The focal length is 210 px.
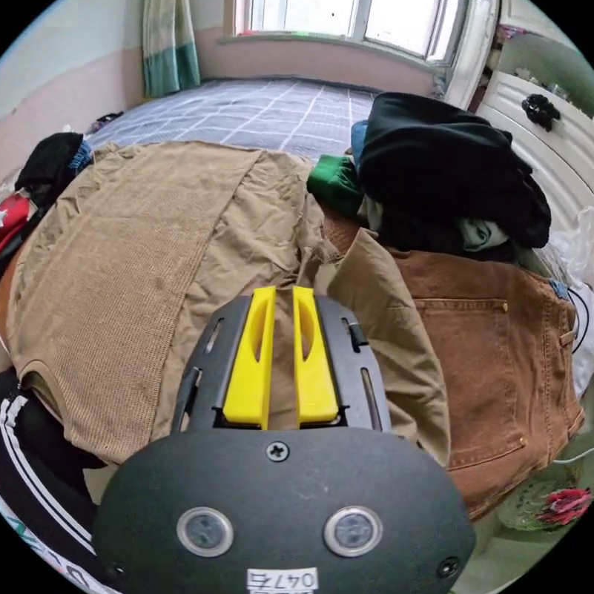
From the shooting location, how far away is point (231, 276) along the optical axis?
34.2cm

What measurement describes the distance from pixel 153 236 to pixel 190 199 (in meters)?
0.131

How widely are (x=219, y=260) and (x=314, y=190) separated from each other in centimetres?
26.7

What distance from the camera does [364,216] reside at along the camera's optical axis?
0.421 m

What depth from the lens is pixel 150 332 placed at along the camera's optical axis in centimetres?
28.0

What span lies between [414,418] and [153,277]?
1.406 ft

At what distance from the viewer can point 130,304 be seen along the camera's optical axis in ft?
0.977

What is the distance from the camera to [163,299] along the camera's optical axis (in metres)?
0.308

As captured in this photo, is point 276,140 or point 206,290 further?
point 276,140

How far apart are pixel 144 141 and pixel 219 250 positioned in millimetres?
859

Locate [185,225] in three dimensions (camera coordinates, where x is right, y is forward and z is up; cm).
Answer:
(-23.8, 39.0, 15.2)

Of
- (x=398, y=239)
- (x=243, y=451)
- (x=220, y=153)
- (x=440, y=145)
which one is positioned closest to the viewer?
(x=243, y=451)

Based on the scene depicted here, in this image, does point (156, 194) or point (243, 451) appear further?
point (156, 194)

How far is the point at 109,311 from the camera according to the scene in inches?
11.20

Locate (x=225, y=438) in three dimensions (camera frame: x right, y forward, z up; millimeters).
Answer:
(-19, 47, -38)

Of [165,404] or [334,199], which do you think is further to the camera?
[334,199]

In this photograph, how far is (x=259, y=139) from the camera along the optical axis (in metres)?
0.630

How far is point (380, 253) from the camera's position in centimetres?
20.9

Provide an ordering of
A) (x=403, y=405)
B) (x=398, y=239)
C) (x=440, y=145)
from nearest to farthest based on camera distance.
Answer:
(x=403, y=405)
(x=440, y=145)
(x=398, y=239)

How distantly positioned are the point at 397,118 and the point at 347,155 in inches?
11.46

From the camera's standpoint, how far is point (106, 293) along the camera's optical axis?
11.72 inches

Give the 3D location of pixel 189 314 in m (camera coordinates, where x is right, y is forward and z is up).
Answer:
(-0.171, 0.305, -0.027)

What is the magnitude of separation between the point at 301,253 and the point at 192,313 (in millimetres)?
214
